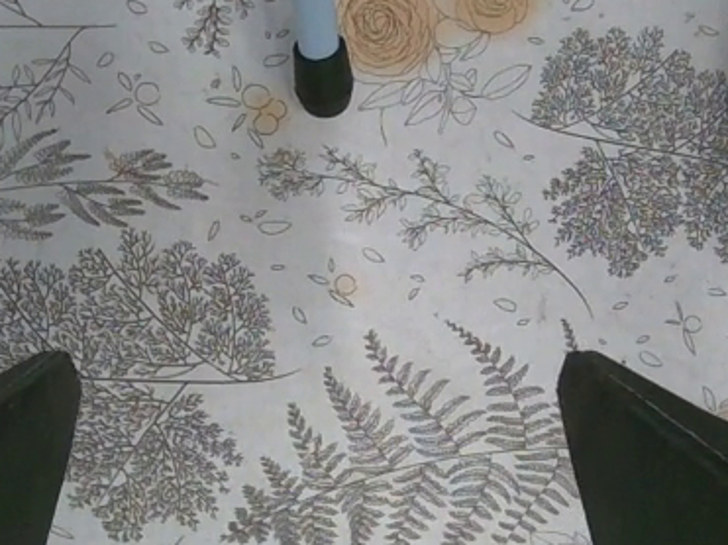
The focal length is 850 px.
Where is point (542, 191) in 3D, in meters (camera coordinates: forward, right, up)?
(0.307, 0.064, 0.030)

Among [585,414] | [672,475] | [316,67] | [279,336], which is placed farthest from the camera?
[279,336]

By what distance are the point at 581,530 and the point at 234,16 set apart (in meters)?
0.225

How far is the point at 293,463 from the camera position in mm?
301

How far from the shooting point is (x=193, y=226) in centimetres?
28.9

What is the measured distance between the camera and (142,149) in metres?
0.285

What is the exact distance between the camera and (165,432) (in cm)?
29.3

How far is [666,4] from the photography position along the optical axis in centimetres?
30.9

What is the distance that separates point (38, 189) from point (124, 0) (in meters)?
0.070

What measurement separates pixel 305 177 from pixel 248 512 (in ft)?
0.394

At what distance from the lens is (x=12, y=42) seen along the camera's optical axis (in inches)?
10.87

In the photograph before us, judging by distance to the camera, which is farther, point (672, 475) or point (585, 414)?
point (585, 414)

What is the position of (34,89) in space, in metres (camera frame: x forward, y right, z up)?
(0.278, -0.111, 0.062)

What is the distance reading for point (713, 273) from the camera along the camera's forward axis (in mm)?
320

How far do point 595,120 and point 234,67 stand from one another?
131 mm

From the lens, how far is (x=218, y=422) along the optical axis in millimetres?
296

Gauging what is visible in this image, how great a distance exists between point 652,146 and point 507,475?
5.21 inches

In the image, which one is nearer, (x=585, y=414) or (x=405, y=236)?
(x=585, y=414)

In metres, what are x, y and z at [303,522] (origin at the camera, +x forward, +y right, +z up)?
(0.303, -0.022, -0.089)

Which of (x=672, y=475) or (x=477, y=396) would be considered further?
(x=477, y=396)

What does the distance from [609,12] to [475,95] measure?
58mm

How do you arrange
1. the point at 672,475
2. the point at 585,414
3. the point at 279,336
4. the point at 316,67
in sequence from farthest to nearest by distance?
1. the point at 279,336
2. the point at 316,67
3. the point at 585,414
4. the point at 672,475

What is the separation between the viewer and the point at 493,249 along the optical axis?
0.306 meters
